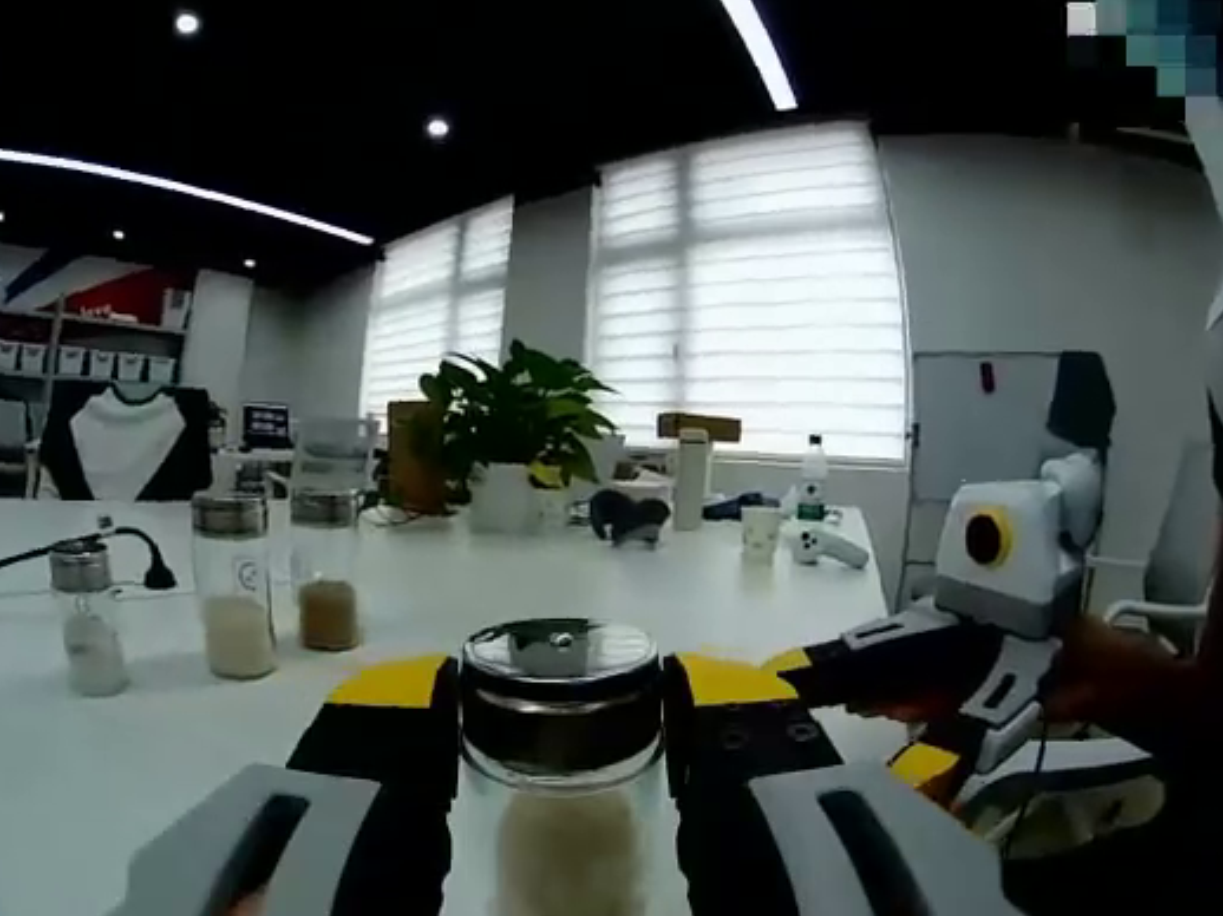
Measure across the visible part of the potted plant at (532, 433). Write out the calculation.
Physical size: about 34.7 cm
Edge pixels: (430, 449), (610, 421)
Apparent size = sqrt((610 - 430)^2 + (449 - 421)^2) = 182 px
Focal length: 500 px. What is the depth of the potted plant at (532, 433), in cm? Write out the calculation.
Distance from the camera = focal length * physical size / apparent size = 500 * 34.7 / 182 = 95.3 cm
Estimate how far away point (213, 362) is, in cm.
394.5
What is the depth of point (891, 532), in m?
1.717
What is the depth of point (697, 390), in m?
2.395
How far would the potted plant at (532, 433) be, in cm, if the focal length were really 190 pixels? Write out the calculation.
Distance from the camera = focal length * physical size / apparent size = 190 * 34.7 / 182 = 36.2 cm
